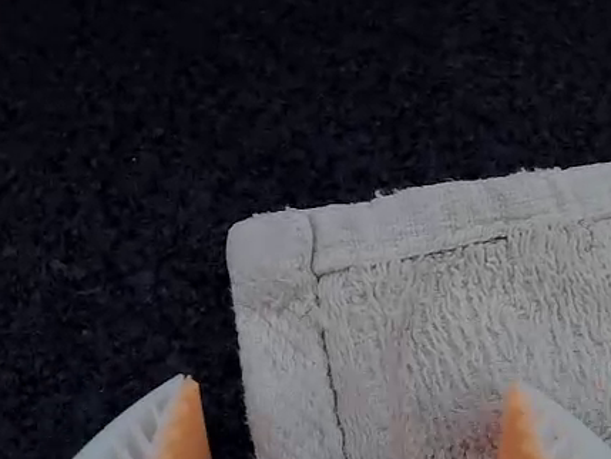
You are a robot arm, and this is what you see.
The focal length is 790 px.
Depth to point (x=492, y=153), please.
12.9 cm

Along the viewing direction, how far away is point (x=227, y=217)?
12.4 cm

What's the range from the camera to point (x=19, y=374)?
11.4 cm

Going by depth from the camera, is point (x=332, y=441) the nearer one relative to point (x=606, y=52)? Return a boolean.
true

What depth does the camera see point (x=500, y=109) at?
13.3 cm

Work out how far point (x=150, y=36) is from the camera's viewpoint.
13.7 cm

